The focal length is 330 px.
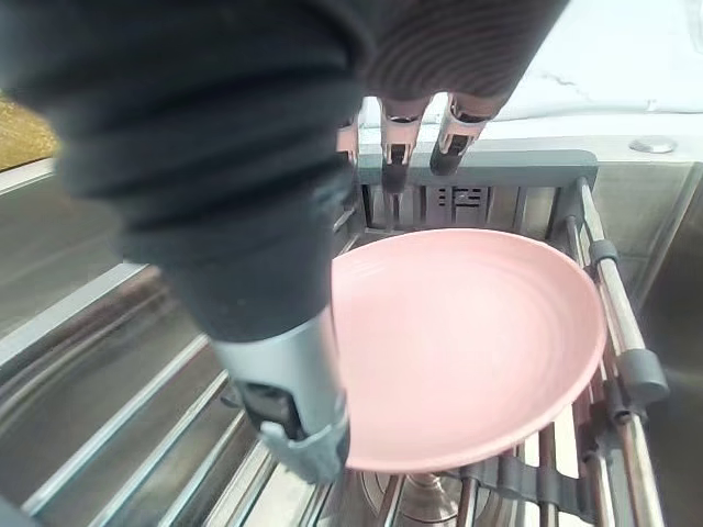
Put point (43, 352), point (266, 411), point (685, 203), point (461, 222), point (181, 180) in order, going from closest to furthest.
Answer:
point (181, 180) < point (266, 411) < point (43, 352) < point (685, 203) < point (461, 222)

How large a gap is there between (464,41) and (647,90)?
16.36 inches

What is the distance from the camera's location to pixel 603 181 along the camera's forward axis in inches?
10.36

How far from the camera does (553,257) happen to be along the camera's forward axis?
0.682 ft

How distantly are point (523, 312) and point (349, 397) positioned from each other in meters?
0.112

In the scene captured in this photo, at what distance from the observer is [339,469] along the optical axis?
76 mm

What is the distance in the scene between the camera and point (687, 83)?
0.320 metres

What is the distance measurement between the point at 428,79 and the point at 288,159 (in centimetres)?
6.0

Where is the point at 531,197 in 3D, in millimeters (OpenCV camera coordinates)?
(165, -69, 291)

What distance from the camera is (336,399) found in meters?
0.068

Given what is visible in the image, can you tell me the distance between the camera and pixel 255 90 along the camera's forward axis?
40 mm

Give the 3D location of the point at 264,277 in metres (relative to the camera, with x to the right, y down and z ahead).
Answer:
(-0.012, 0.000, 0.049)

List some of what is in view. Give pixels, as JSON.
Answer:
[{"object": "plate", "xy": [472, 352]}]

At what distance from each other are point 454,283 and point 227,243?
212 millimetres

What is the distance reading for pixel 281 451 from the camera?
0.069m

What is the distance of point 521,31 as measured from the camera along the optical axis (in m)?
0.066

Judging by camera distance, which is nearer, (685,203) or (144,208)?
(144,208)

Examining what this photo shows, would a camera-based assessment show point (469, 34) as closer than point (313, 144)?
No
